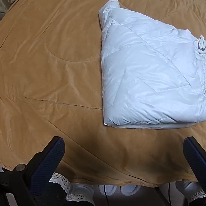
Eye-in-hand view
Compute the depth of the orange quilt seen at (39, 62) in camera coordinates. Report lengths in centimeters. ~63.3 centimeters
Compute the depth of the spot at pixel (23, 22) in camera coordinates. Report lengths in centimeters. ~71.4 centimeters
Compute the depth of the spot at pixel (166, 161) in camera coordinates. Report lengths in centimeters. ~48.0 centimeters
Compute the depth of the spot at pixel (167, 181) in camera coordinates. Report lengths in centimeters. ~47.8 centimeters
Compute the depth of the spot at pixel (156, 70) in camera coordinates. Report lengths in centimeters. ~43.1 centimeters
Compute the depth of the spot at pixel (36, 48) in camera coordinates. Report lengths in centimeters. ~65.9 centimeters
